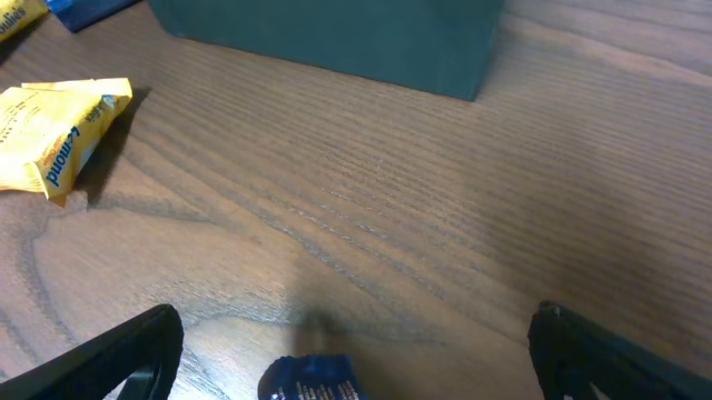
* **the spot at (144, 322) camera range (mm):** 80
* **Euclidean distance the box seen at (333, 40) to the spot at (617, 187) (mm):** 154
* **farther object (the blue packet seen at (312, 381) | the box seen at (333, 40)):** box
